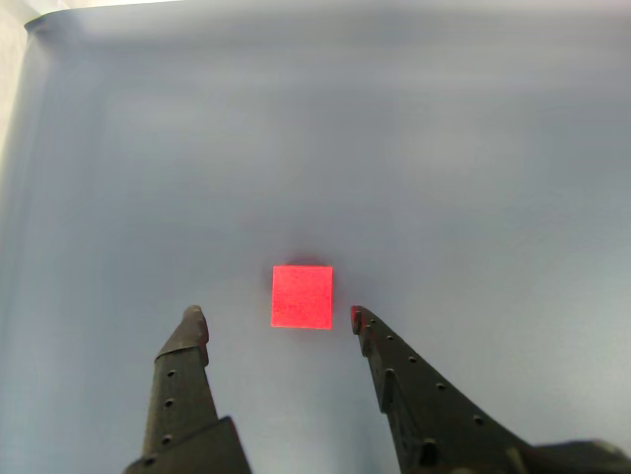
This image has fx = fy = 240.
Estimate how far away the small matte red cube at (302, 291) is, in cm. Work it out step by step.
Actual size ≈ 3.4 cm
Endpoints: (302, 265), (302, 328)
Size in the image = 328 − 265 = 63 px
Depth = focal length × actual size ÷ size in the image = 240 × 3.4 ÷ 63 = 13.0 cm
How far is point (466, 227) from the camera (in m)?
0.17
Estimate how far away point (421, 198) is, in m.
0.17
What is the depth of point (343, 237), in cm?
16.8
